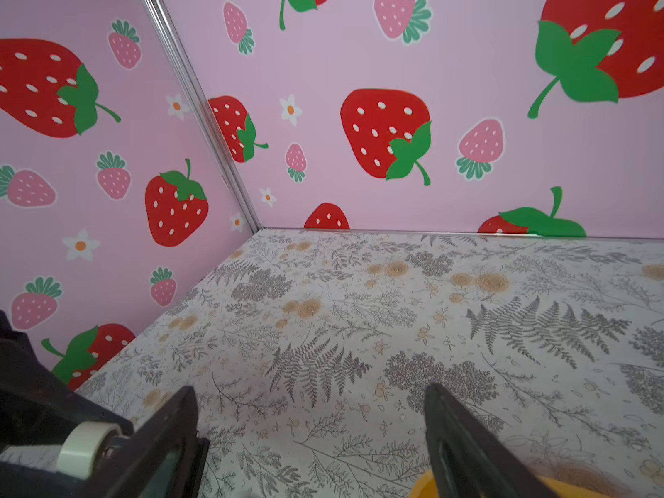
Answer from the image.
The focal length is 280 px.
Compute the depth of the spot at pixel (x=489, y=257) in camera coordinates. A rough figure will do.
19 inches

From where the camera stands, is the spot at pixel (x=613, y=108) or the spot at pixel (x=37, y=220) closer?
the spot at pixel (x=613, y=108)

What's the depth to the spot at pixel (x=394, y=66)? A rough figure will do.
19 inches

From the spot at pixel (x=37, y=220), how far is the spot at pixel (x=444, y=159)? A rough figure will do.
31 inches

Depth check: which is nearer the camera, the spot at pixel (x=352, y=345) or the spot at pixel (x=106, y=277)?
the spot at pixel (x=352, y=345)

How far away does the spot at pixel (x=444, y=159) sit from the point where this was shot? A rough figure will do.
21 inches

How distant is the spot at pixel (x=613, y=108) from the spot at pixel (x=489, y=257)? A rough figure will do.
9 inches

